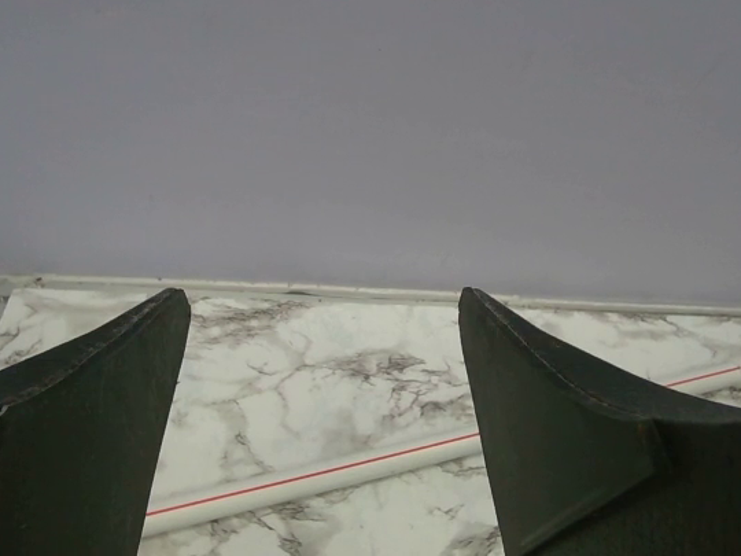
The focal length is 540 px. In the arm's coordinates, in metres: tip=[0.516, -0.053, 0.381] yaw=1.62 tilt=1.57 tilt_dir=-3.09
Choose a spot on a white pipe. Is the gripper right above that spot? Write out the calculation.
White pipe: at (238, 497)
Where the gripper would land: (272, 553)
Error right in the picture ≈ -0.032 m
Error up in the picture ≈ 0.040 m
Picture right, in the arm's axes = (cos(yaw), sin(yaw)) = (cos(1.62), sin(1.62)) = (-0.049, 0.999)
Picture up, in the arm's axes = (-sin(yaw), cos(yaw)) = (-0.999, -0.049)
Move = error right * picture right + error up * picture up = -0.032 * (-0.049, 0.999) + 0.040 * (-0.999, -0.049) = (-0.038, -0.034) m
New position = tip + move = (0.516, -0.053) + (-0.038, -0.034) = (0.478, -0.087) m
Length of the move = sqrt((-0.038)^2 + (-0.034)^2) = 0.051 m
Lined up (within 0.02 m)? 0.051 >= 0.02, so no
